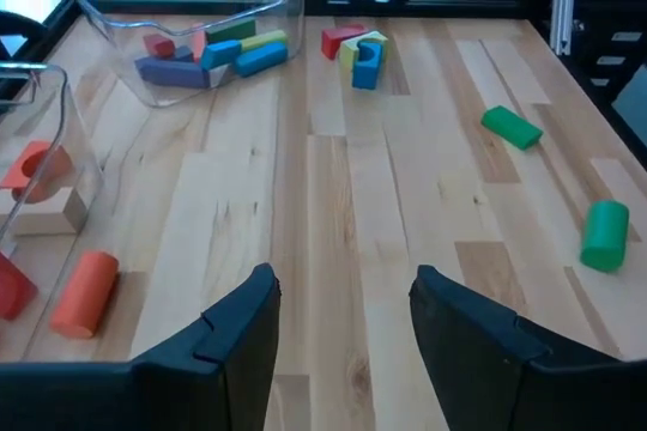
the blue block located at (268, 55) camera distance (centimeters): 50.8
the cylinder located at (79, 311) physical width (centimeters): 3.0
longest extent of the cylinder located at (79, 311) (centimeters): 6.5
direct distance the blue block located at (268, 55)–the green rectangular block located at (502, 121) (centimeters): 29.9
